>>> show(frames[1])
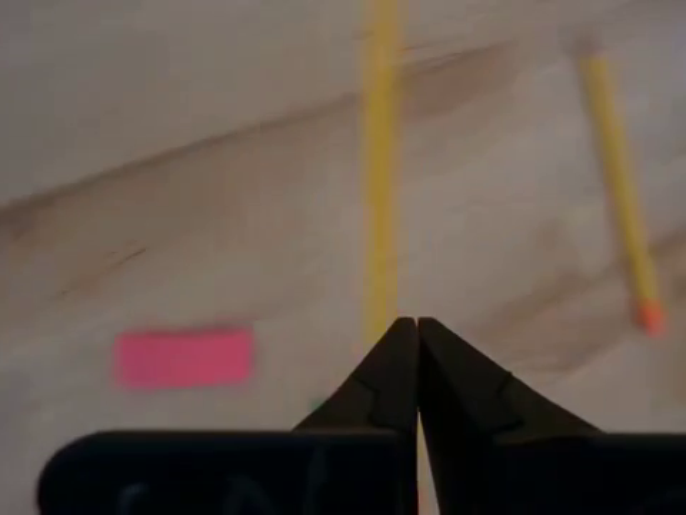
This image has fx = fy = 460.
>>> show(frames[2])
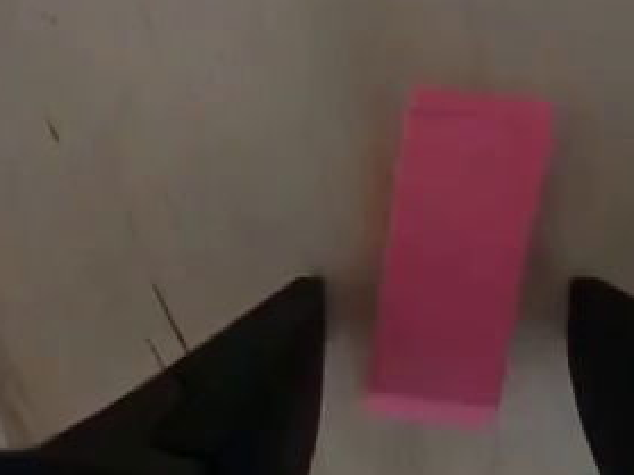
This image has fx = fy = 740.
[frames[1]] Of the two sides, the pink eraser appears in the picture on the left.
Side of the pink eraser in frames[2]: right.
